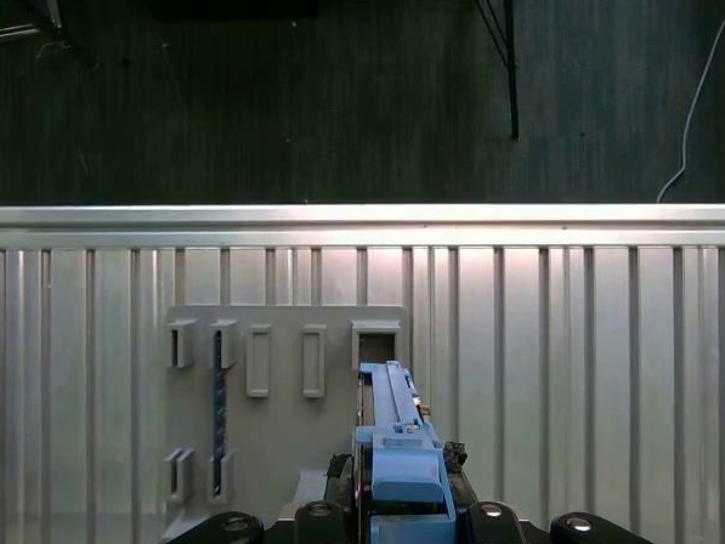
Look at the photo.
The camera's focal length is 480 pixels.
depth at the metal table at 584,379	417 mm
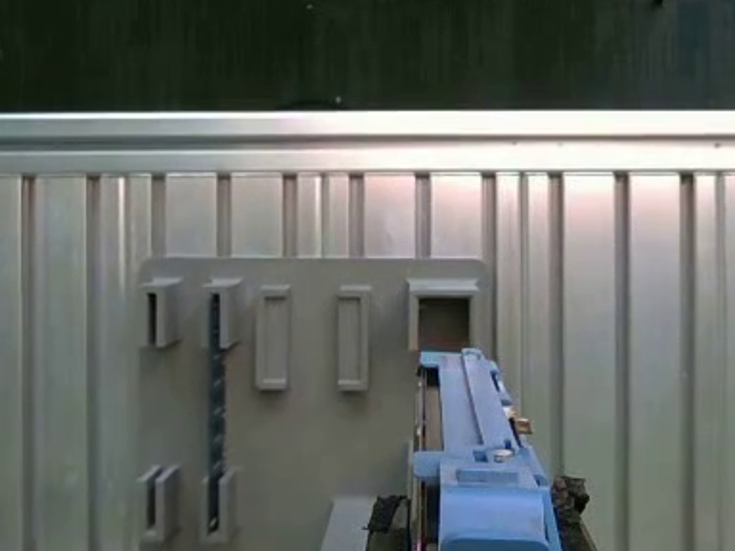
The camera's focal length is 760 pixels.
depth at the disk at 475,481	137 mm
